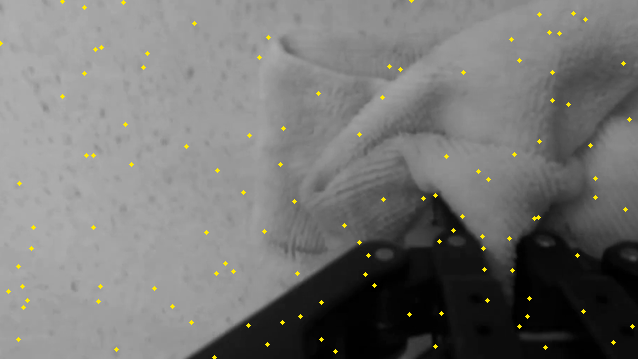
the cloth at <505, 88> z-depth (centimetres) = 13.0
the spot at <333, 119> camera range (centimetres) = 15.7
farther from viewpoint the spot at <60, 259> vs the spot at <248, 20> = spot at <60, 259>
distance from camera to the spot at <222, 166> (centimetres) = 18.4
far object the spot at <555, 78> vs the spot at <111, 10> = spot at <111, 10>
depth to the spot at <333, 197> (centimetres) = 15.3
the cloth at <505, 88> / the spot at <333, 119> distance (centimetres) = 5.2
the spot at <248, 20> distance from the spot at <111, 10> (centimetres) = 4.4
